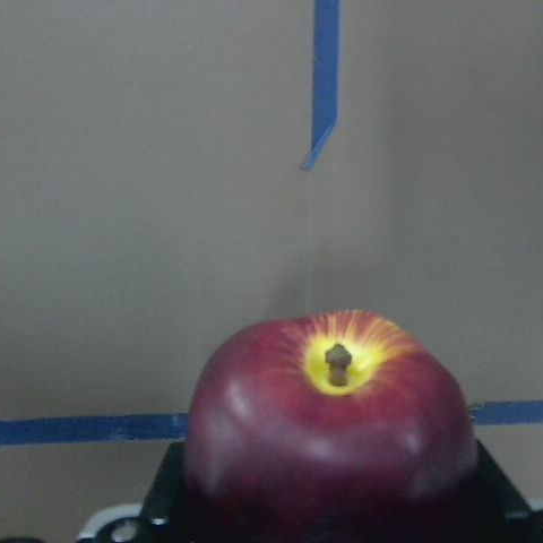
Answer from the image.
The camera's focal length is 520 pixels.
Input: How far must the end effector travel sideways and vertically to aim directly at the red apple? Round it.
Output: Right by 1 centimetre, up by 1 centimetre.
